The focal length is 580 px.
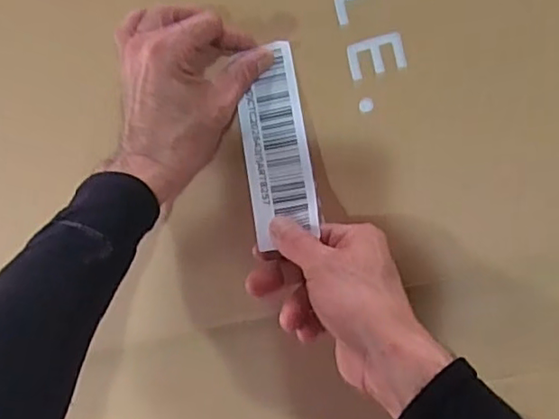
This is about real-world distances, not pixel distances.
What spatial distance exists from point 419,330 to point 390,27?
0.722 feet

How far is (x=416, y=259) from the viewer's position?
1.374 ft

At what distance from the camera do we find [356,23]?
1.379 feet

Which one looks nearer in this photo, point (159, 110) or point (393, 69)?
point (159, 110)

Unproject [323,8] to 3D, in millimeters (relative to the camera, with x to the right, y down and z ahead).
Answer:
(32, -146, 425)

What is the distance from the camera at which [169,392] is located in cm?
45.7

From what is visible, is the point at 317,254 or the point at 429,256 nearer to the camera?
the point at 317,254

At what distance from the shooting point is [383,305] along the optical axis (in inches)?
12.94

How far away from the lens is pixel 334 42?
0.422 m

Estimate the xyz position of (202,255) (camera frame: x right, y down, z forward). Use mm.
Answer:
(-58, 34, 439)

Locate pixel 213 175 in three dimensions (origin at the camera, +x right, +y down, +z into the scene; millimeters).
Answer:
(-50, -25, 438)

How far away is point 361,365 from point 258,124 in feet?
0.604

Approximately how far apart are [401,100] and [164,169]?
0.174 metres

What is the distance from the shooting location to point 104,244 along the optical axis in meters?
0.334

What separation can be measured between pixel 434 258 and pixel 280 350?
0.428 ft

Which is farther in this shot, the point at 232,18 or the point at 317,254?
the point at 232,18

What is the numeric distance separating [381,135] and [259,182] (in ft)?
0.312

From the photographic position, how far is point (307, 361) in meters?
0.428

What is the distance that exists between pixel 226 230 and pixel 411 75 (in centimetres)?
17.5

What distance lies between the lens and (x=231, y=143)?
1.420 feet

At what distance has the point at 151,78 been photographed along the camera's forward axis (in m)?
0.368
